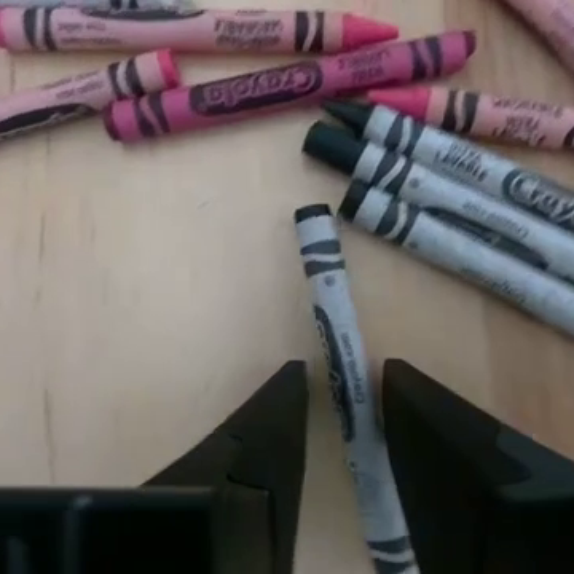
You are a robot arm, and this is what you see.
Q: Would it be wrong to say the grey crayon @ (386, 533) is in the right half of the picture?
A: No
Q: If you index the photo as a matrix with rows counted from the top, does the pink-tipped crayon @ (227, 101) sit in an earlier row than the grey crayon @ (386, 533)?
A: Yes
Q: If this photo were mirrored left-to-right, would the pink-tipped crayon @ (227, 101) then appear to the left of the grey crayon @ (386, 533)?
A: No
